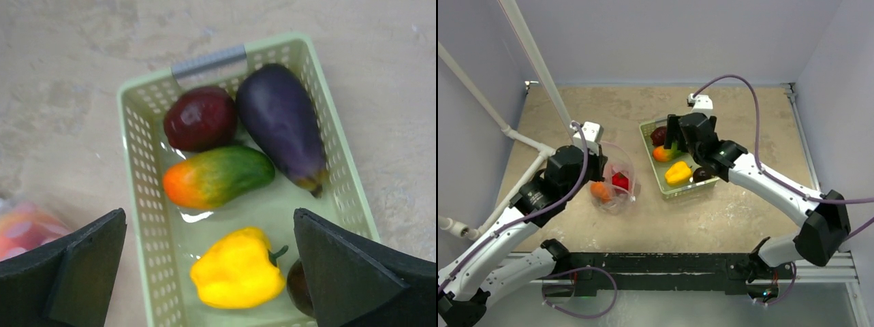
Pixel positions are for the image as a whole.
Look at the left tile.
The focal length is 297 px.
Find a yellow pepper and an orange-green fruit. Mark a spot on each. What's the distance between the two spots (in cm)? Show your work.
Yellow pepper: at (236, 267), depth ≈ 26.8 cm
Orange-green fruit: at (218, 175), depth ≈ 30.4 cm
Difference in the image plane ≈ 8.3 cm
Depth difference = 30.4 − 26.8 = 3.6 cm
Total distance = √(difference in the image plane² + depth difference²) = √(8.3² + 3.6²) = 9.0 cm
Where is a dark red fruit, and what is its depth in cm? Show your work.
Location: (199, 117)
Edges: (164, 128), (236, 109)
Size in the image = √((236 − 164)² + (128 − 109)²) = 74 px
Physical size ≈ 8.1 cm
Distance = focal length × physical size / size in the image = 297 × 8.1 / 74 = 32.5 cm
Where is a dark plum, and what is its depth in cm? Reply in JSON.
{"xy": [298, 289], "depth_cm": 27.1}
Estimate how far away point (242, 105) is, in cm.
30.9
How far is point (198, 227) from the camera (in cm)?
35.4
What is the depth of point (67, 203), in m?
0.393
